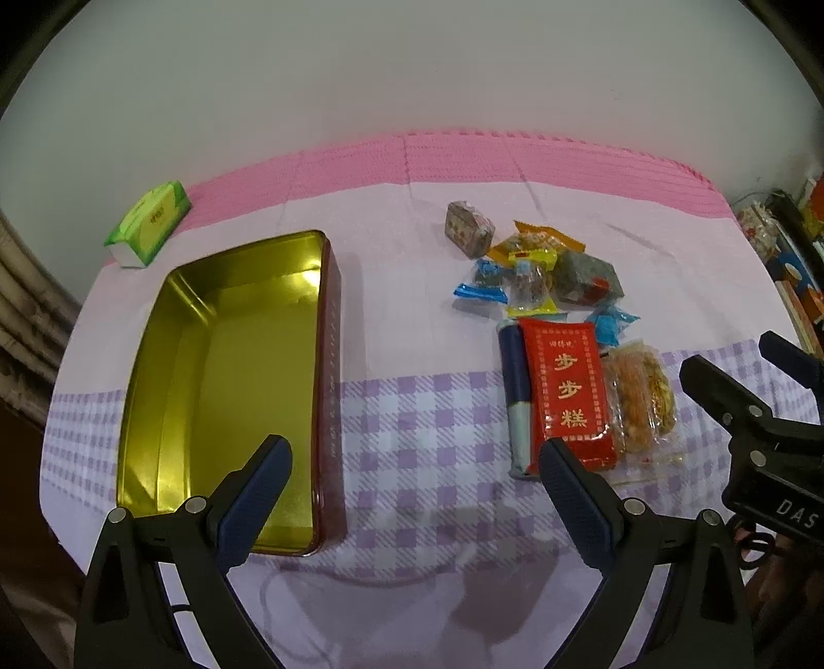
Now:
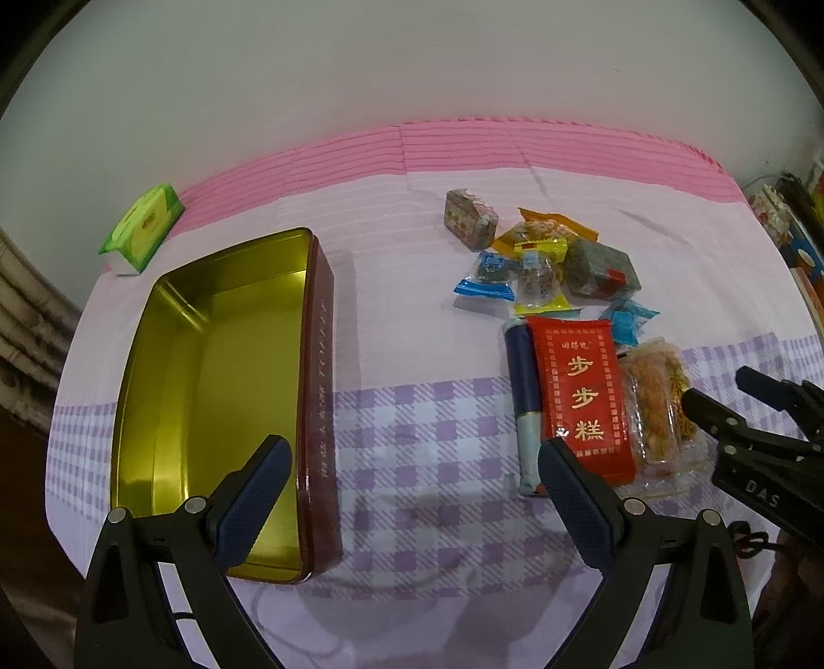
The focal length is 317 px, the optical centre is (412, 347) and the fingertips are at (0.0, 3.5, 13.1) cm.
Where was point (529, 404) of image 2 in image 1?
[520, 395]
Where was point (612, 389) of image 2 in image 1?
[595, 383]
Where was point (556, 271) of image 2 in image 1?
[546, 279]
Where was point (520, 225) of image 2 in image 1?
[514, 236]
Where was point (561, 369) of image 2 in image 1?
[548, 365]
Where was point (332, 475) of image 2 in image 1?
[339, 456]
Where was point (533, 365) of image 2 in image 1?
[523, 361]
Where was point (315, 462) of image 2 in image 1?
[326, 444]
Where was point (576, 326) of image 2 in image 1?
[563, 327]
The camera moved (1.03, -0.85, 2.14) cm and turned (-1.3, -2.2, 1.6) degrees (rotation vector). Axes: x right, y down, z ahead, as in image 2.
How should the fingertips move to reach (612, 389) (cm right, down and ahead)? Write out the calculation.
In image 1: (595, 383)
Lens distortion: too large to triangulate
Depth by eye ≈ 16.1 cm
Right of the camera ≈ 11.9 cm
Down from the camera ≈ 2.5 cm
From the fingertips = (right, down, depth) - fingertips = (11.9, 2.5, 16.1) - (0.0, 3.5, 13.1) = (11.9, -1.0, 3.0) cm
If I closed now, would that point be between the fingertips? no
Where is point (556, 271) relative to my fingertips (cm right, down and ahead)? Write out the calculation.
In image 1: (546, 279)
Lens distortion: small
With the camera's turn undone = (546, 279) rotated by (1.3, 2.2, -1.6) degrees = (559, 266)
Disparity in y = 266 - 271 = -5 px, too small to triangulate
Depth by eye ≈ 21.6 cm
Right of the camera ≈ 10.8 cm
Down from the camera ≈ -5.6 cm
From the fingertips = (right, down, depth) - fingertips = (10.8, -5.6, 21.6) - (0.0, 3.5, 13.1) = (10.8, -9.1, 8.5) cm
If I closed now, would that point be between the fingertips? no
